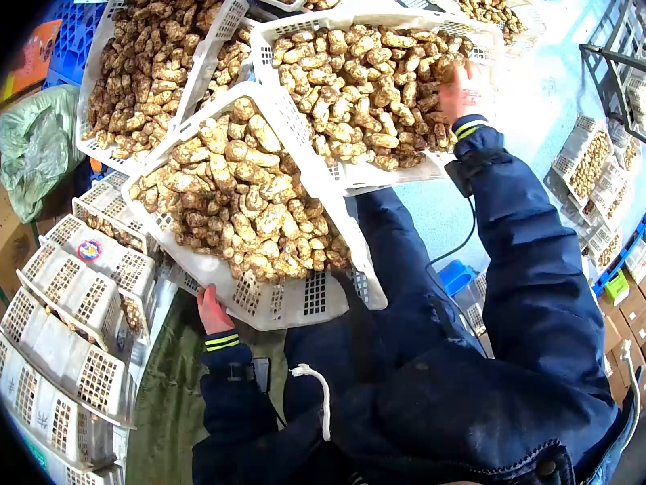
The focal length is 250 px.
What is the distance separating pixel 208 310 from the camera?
0.43m

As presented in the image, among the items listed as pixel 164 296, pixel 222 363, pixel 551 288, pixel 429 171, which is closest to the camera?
pixel 551 288

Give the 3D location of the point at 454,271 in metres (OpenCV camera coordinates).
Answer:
(0.786, 0.179, 1.343)

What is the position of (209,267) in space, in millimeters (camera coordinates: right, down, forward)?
(-256, 54, 516)

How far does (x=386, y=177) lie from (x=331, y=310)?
31.3 cm

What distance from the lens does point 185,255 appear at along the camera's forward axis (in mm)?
462

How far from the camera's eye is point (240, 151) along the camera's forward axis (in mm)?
275

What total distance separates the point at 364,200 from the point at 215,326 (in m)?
0.64

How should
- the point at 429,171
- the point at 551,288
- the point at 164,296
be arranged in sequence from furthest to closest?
the point at 164,296 → the point at 429,171 → the point at 551,288

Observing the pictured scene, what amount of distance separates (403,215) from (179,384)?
1327 millimetres

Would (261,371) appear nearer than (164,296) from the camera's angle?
Yes

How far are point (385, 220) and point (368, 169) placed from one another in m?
0.26

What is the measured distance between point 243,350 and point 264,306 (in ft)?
0.70

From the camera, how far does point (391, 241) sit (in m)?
0.65

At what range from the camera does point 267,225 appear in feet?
1.25

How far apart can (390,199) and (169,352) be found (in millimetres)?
1264

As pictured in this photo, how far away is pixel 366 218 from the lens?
2.567ft

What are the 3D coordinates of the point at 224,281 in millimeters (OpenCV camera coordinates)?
(-227, 87, 535)

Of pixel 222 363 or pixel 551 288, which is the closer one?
pixel 551 288

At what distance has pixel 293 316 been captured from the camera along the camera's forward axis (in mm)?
575

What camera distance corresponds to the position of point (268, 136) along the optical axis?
0.27 meters

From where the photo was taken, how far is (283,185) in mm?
337
